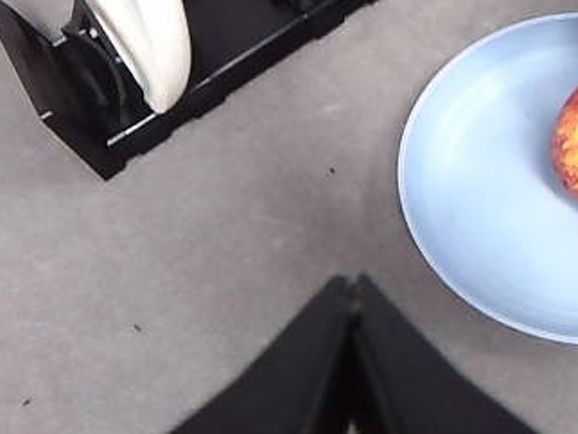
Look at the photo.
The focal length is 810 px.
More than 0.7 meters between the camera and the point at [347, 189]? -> Nope
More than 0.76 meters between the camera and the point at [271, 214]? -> Nope
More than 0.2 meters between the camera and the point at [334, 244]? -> Yep
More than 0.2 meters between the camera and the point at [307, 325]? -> Nope
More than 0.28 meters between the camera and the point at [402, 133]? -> Yep
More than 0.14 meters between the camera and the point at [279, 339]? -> Nope
